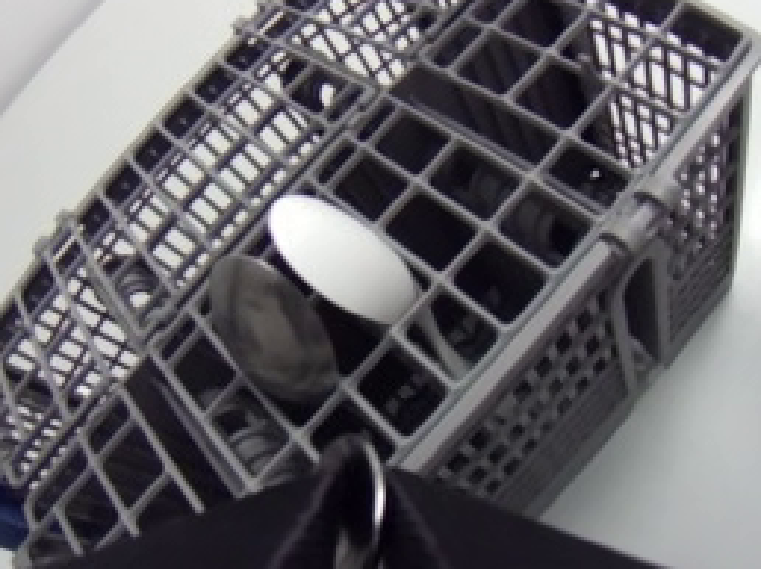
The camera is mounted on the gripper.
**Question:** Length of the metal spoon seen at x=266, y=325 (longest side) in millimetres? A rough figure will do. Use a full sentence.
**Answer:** Measured along its longest side, the metal spoon seen at x=266, y=325 is about 34 millimeters.

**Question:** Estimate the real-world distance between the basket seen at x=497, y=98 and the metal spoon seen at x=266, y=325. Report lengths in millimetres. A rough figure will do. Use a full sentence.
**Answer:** The metal spoon seen at x=266, y=325 lies at a distance from the basket seen at x=497, y=98 of about 74 millimeters.

